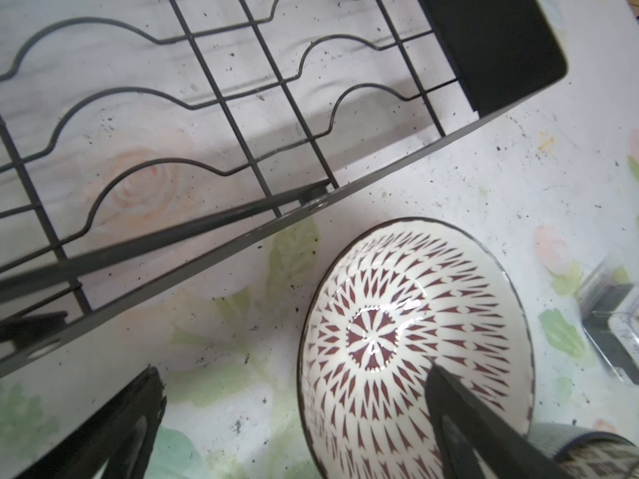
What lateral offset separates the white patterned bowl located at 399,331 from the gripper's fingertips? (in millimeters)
right by 63
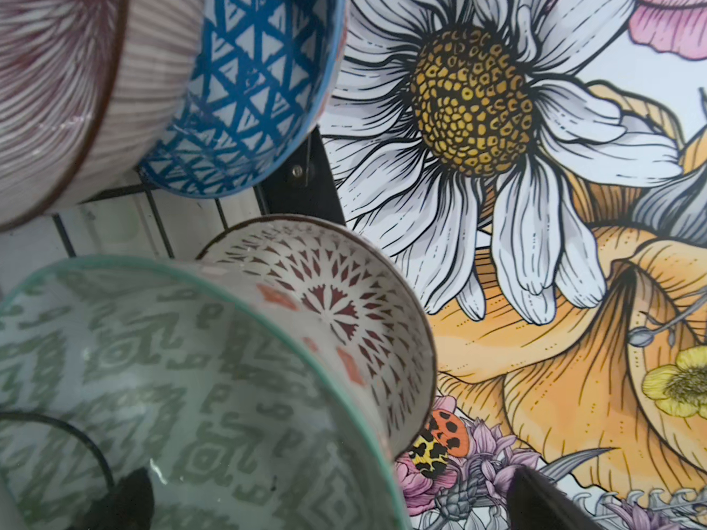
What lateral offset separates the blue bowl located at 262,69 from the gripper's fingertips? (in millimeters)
left by 29
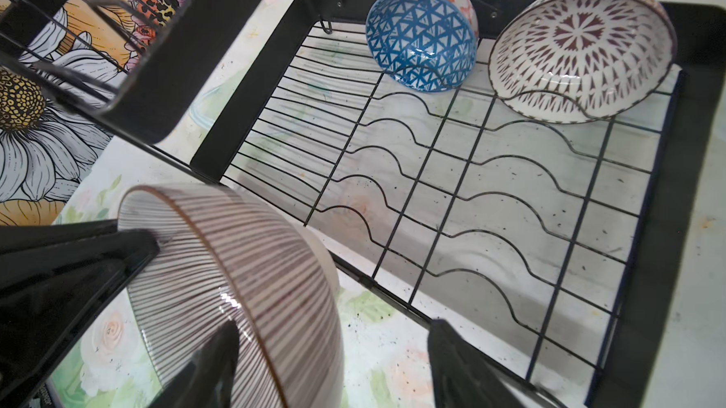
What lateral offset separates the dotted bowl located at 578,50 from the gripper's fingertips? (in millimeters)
right by 221
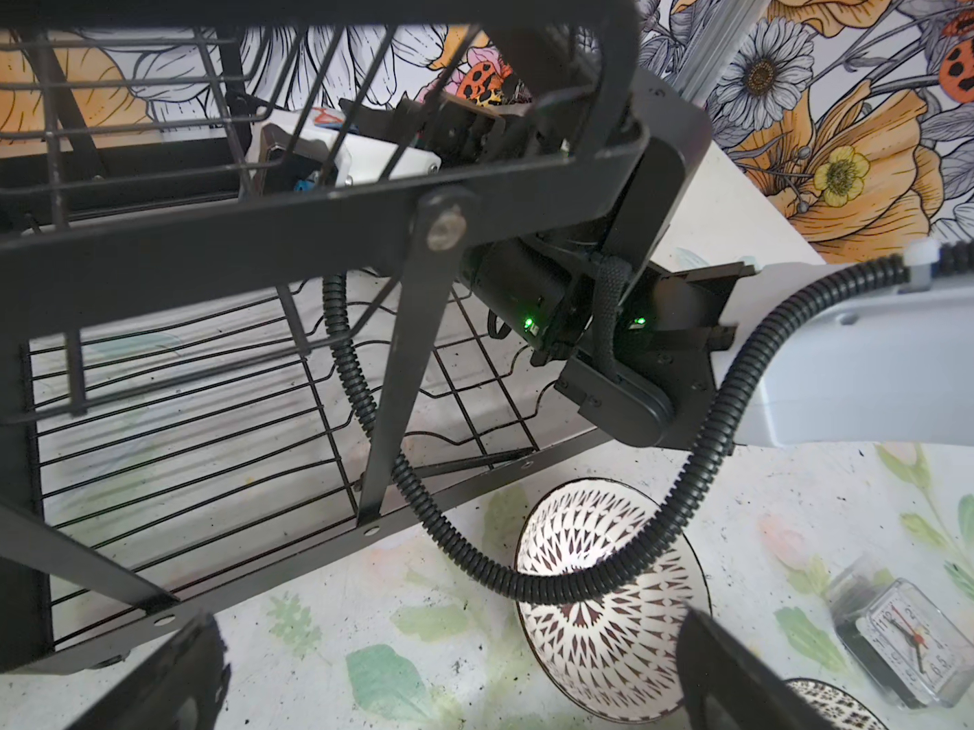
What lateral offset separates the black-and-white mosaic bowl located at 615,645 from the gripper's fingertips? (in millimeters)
right by 101
